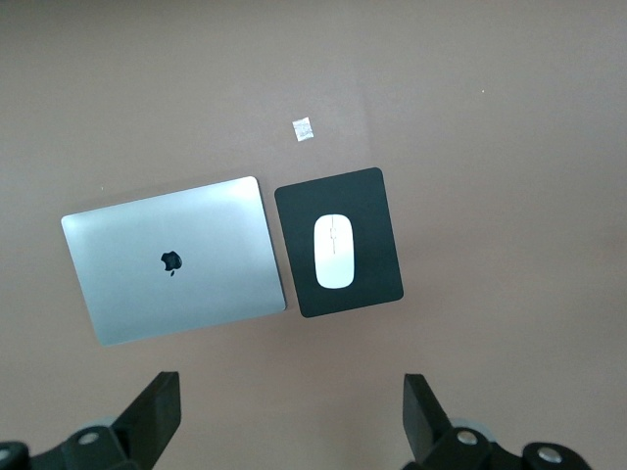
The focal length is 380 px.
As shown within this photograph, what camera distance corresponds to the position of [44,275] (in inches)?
23.22

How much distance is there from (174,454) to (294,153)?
53.7cm

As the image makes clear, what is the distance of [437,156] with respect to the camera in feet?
1.82

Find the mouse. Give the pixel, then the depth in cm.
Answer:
(335, 253), 56.9 cm

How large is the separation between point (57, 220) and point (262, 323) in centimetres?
35.1

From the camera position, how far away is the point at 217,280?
1.907 feet

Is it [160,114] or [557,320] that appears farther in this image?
[557,320]

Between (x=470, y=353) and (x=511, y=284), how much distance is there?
12.7cm

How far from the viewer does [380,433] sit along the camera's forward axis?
624 mm

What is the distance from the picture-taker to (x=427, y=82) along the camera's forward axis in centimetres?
54.0

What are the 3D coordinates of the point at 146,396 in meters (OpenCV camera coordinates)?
(-0.058, 0.054, 0.129)

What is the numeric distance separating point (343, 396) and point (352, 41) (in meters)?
0.54

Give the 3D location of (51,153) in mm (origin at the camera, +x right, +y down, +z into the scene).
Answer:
(-395, -128, 561)

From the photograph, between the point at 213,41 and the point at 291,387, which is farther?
the point at 291,387

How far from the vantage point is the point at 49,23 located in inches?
20.99

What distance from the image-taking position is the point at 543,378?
60.6 centimetres

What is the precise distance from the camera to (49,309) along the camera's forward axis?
59.8 centimetres

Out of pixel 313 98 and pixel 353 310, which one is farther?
pixel 353 310
